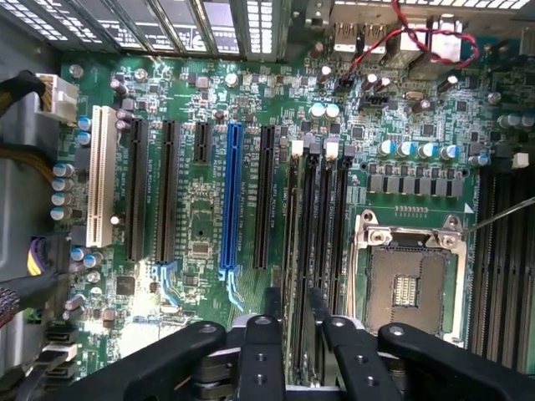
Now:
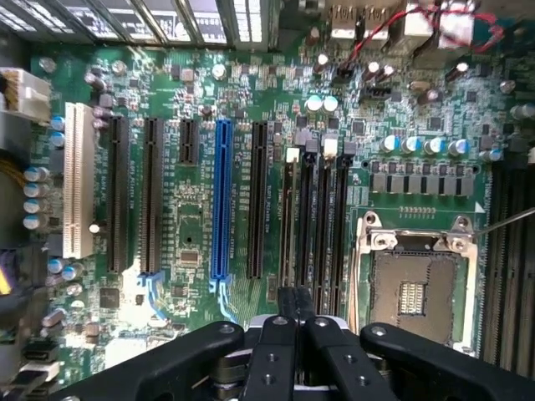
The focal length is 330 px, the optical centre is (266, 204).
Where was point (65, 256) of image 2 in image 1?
[88, 244]
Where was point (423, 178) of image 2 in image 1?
[416, 180]
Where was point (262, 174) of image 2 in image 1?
[268, 173]
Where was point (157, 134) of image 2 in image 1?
[174, 136]
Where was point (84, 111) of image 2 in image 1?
[109, 113]
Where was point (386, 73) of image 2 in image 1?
[383, 83]
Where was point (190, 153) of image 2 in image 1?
[204, 153]
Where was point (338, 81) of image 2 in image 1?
[340, 90]
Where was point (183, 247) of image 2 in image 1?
[195, 240]
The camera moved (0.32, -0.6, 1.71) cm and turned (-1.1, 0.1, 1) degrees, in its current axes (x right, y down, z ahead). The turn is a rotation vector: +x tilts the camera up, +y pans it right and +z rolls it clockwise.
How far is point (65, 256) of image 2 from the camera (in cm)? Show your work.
Same point in image 1: (88, 244)
Lens distortion: small
Without the rotation = (88, 244) rotated by (1.1, -0.1, -1) degrees = (88, 241)
Parallax in x = 88 - 65 = 23 px
Pixels from centre = 88 - 266 = -178 px
Depth = (focal length × move right - pixels from centre × move ahead) / parallax = (330 × 0.32 - (-178) × 1.71) / 23 = (105.6 - (-304.38)) / 23 = 409.98 / 23 = 17.8 cm
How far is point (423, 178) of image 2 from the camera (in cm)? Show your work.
Same point in image 1: (416, 180)
Lens distortion: small
Without the rotation = (416, 180) rotated by (1.1, -0.1, -1) degrees = (415, 171)
Parallax in x = 415 - 423 = -8 px, too small to triangulate
Depth ≈ 18.9 cm
